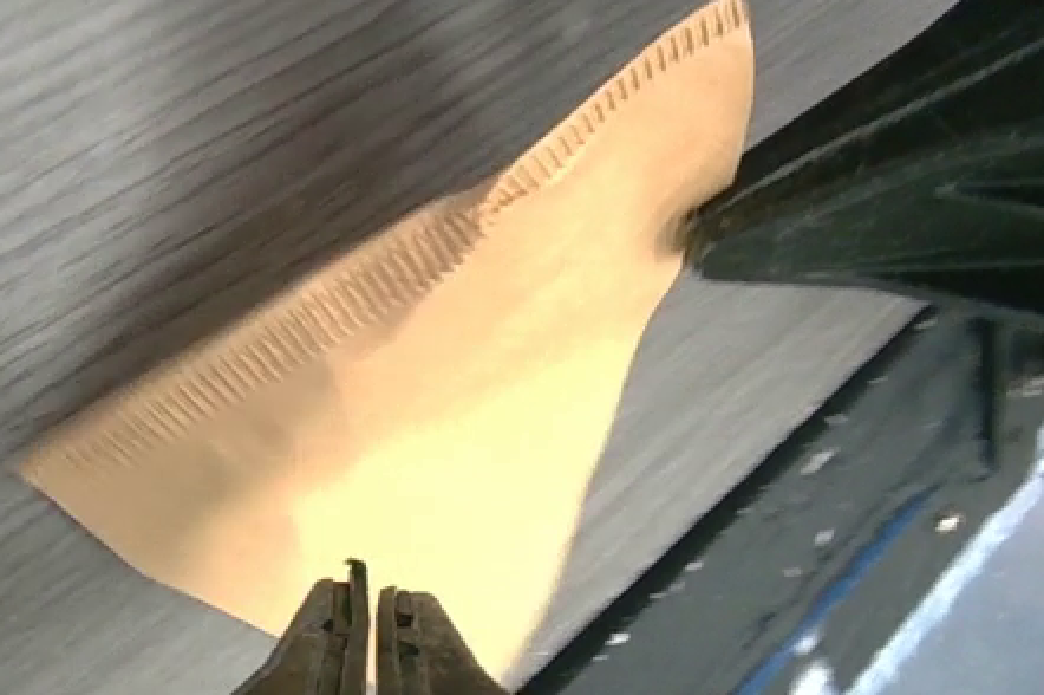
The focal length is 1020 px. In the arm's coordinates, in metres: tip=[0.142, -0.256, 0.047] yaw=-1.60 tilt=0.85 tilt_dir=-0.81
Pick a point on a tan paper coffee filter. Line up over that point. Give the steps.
Tan paper coffee filter: pixel (379, 429)
Going straight down, the gripper lands at: (262, 546)
Offset right in the image ≈ 0.017 m
Offset up in the image ≈ 0.020 m
Image right, in the arm's axes = (cos(yaw), sin(yaw)) = (cos(-1.60), sin(-1.60)) = (-0.029, -1.000)
Image up, in the arm's axes = (-sin(yaw), cos(yaw)) = (1.000, -0.029)
Move = offset right * image right + offset up * image up = 0.017 * (-0.029, -1.000) + 0.020 * (1.000, -0.029) = (0.020, -0.018) m
Goal = tip + move = (0.142, -0.256) + (0.020, -0.018) = (0.162, -0.274) m
Length of the move = sqrt(0.020^2 + (-0.018)^2) = 0.027 m
Lined up before moving (within 0.02 m)? 0.027 >= 0.02, so no
